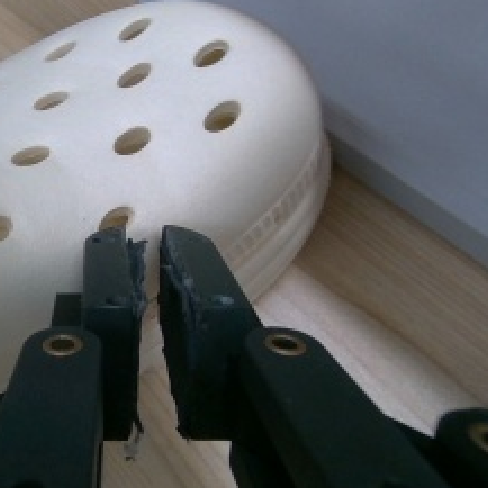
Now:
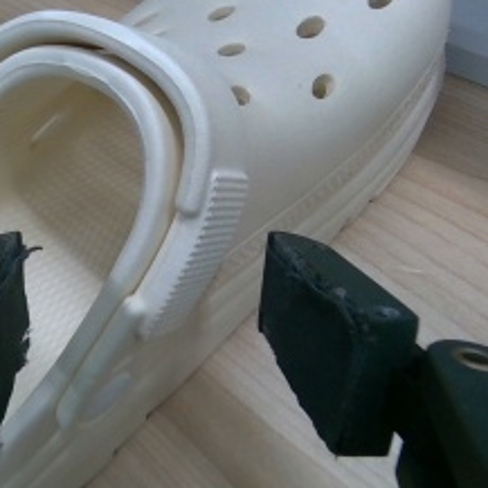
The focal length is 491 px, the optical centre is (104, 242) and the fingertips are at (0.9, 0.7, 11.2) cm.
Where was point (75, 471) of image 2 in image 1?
out of view
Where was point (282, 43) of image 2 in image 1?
[90, 158]
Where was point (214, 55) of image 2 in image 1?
[6, 162]
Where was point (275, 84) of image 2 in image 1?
[53, 215]
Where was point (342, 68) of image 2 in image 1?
[148, 201]
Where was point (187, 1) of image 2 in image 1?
[28, 75]
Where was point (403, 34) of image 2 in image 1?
[235, 167]
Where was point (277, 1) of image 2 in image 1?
[113, 98]
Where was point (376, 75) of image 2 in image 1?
[189, 214]
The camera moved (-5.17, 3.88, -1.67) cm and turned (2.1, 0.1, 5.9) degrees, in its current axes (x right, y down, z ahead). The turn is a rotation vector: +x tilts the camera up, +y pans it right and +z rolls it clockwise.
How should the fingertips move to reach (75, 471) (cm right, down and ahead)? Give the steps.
In image 1: out of view, so can't triangulate
Depth: about 14.5 cm
Right of the camera = (x - centre x) * depth / focal length = (75 - 104) * 14.5 / 491 = -0.9 cm
Down from the camera = (y - centre y) * depth / focal length = (471 - 242) * 14.5 / 491 = 6.8 cm
From the fingertips = (right, down, depth) - fingertips = (-0.9, 6.8, 14.5) - (0.9, 0.7, 11.2) = (-1.8, 6.1, 3.3) cm
If I closed now, would that point be between the fingertips? no
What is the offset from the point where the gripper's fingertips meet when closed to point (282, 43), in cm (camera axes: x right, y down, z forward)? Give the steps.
In image 1: (90, 158)
Lens distortion: small
Corrected for the turn = (90, 158) rotated by (-2.1, -0.1, -5.9) degrees = (82, 178)
Parallax in x = 82 - 282 = -200 px
Pixels from centre = 82 - 104 = -22 px
Depth = (focal length * move right - pixels from centre * move ahead) / parallax = (491 * (-5.17) - (-22) * (-1.67)) / (-200) = (-2538.47 - 36.74) / (-200) = -2575.21 / (-200) = 12.9 cm
Right of the camera = (x - centre x) * depth / focal length = (282 - 104) * 12.9 / 491 = 4.7 cm
Down from the camera = (y - centre y) * depth / focal length = (43 - 242) * 12.9 / 491 = -5.2 cm
From the fingertips = (right, down, depth) - fingertips = (4.7, -5.2, 12.9) - (0.9, 0.7, 11.2) = (3.8, -5.9, 1.7) cm
If I closed now, would that point be between the fingertips? no
